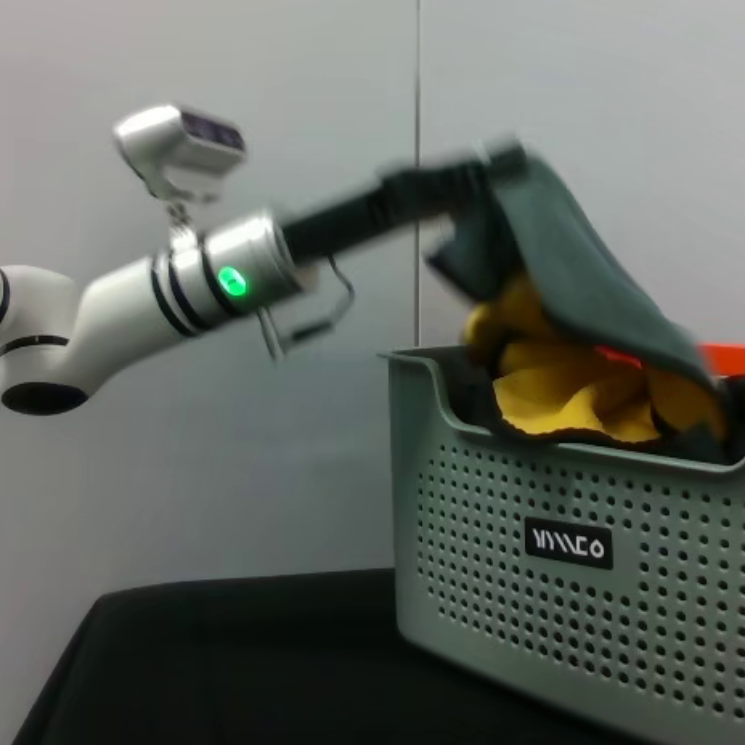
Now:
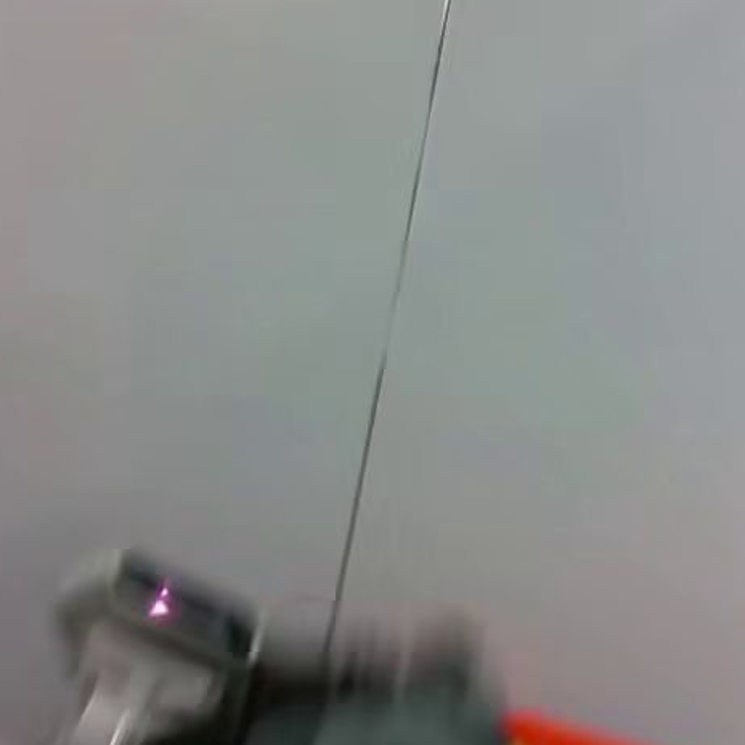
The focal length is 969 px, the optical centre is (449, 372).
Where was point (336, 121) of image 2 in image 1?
out of view
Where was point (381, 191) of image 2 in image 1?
out of view
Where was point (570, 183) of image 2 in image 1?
out of view
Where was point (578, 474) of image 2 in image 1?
[625, 132]
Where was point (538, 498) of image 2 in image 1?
[587, 163]
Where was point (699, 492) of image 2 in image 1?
out of view
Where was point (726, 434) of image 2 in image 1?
out of view
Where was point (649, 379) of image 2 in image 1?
[689, 19]
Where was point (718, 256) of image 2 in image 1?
out of view
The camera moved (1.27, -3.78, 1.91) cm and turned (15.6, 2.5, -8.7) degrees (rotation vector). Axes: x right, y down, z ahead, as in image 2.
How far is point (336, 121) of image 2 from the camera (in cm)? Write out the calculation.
Match in image 1: out of view, so can't triangulate
Depth by eye ≈ 76.4 cm
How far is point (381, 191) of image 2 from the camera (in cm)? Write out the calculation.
Match in image 1: out of view, so can't triangulate
Depth by eye ≈ 76.8 cm
